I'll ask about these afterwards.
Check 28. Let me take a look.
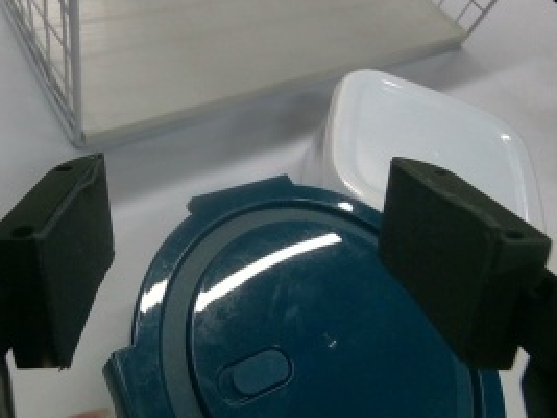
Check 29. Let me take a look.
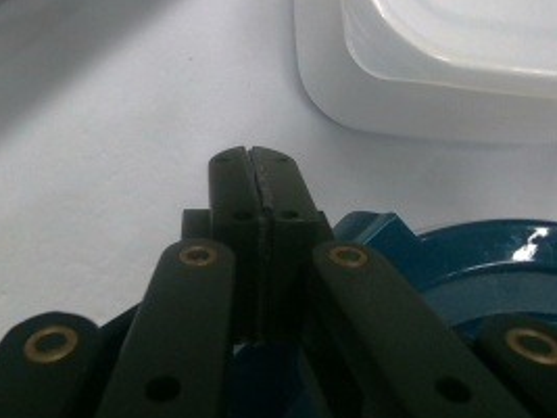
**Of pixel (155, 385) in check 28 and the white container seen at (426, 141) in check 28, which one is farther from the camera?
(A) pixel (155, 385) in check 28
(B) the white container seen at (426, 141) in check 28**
B

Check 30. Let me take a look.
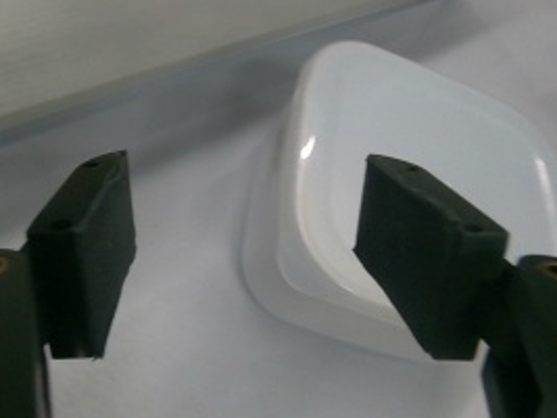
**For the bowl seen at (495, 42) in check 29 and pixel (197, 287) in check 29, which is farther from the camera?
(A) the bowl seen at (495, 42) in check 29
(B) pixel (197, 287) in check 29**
A

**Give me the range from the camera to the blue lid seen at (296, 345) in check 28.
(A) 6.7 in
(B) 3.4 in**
A

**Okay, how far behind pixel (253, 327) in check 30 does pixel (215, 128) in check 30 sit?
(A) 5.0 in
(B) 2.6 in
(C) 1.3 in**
C

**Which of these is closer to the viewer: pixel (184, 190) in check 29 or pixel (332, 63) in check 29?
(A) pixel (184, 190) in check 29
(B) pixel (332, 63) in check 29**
B

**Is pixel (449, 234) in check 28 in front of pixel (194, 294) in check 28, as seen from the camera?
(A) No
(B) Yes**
B

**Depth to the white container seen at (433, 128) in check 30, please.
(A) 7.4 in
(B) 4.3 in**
A

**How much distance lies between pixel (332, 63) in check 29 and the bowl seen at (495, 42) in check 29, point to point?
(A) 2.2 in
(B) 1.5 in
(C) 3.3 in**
B

